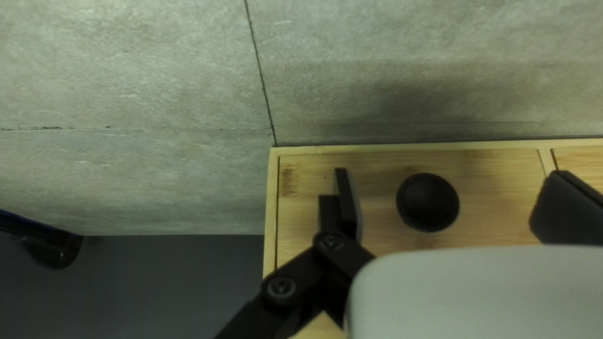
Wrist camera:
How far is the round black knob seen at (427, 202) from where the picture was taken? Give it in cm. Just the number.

17.3

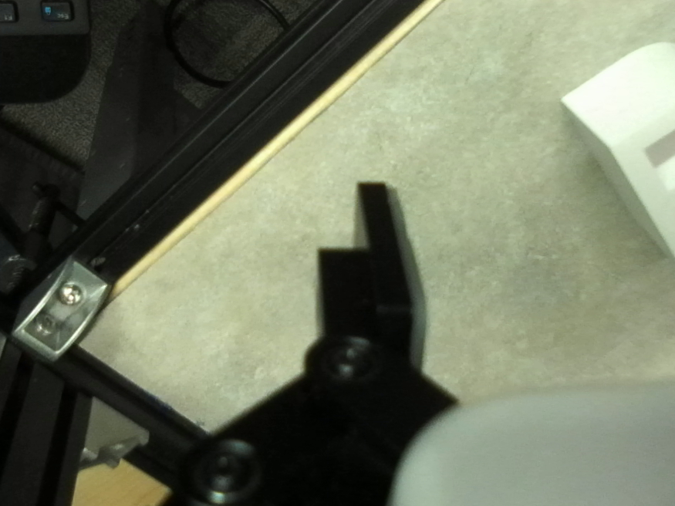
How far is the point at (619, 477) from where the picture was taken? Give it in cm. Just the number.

7.6

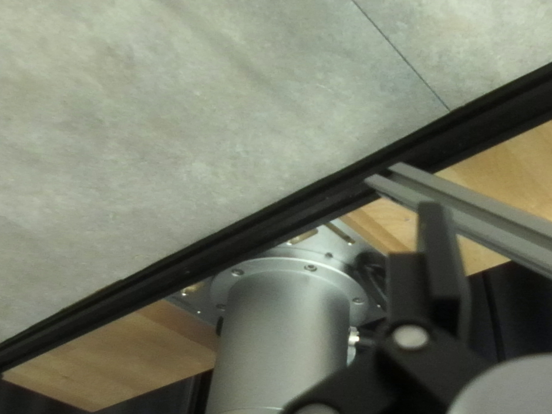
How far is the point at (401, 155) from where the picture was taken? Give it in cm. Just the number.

35.8

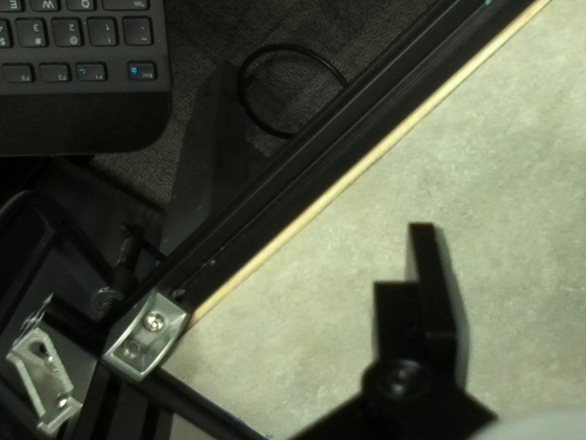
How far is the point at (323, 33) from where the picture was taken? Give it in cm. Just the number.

122.4

